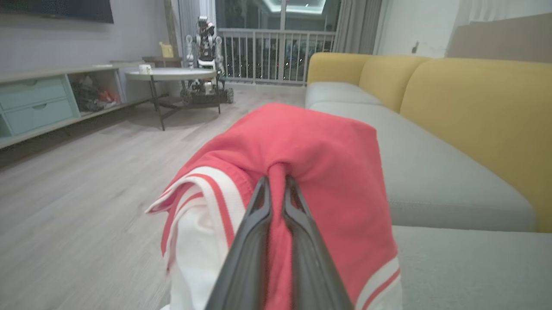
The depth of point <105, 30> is 207.8 centimetres.
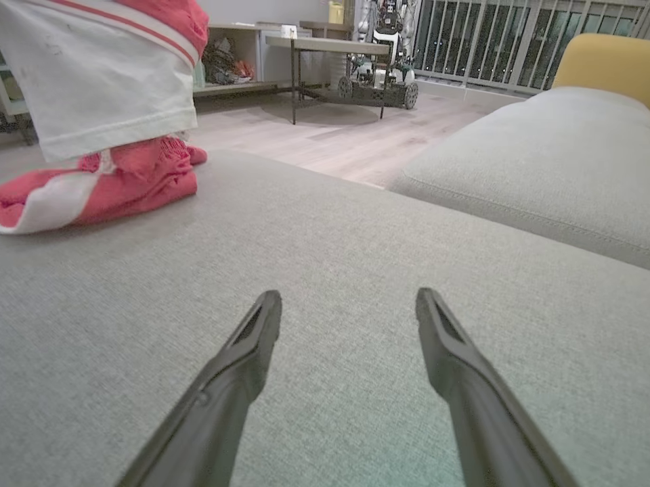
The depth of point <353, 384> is 16.1 centimetres.
